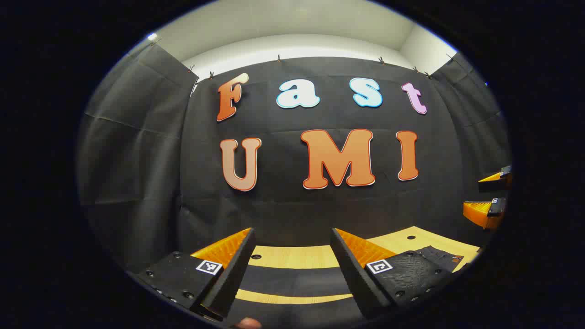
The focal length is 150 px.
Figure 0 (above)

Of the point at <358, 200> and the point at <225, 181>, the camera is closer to the point at <358, 200>.
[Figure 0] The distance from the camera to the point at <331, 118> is 73.7 centimeters.
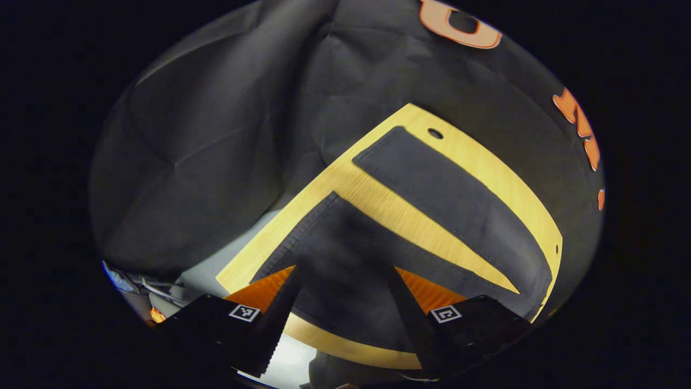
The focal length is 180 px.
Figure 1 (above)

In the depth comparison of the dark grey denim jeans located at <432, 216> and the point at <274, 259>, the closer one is the point at <274, 259>.
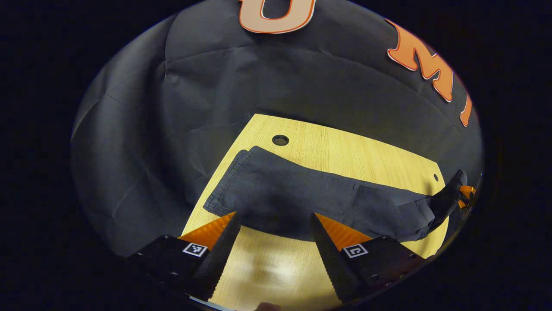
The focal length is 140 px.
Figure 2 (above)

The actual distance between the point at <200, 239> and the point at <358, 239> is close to 12.1 centimeters.
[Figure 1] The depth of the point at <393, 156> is 33.8 centimeters.
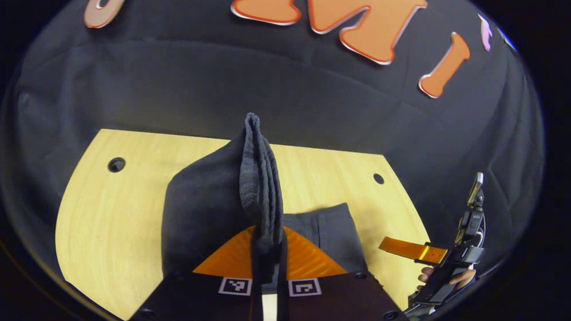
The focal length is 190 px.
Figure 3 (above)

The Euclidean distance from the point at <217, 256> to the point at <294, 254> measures 4.2 centimeters.
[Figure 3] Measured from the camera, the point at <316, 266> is 7.6 centimeters away.
